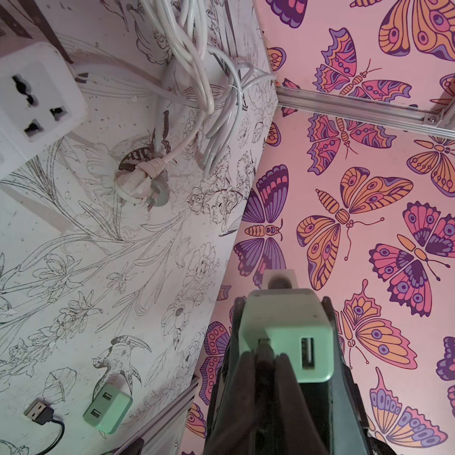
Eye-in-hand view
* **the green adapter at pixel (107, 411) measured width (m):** 0.044
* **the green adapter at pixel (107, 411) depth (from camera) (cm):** 31.1
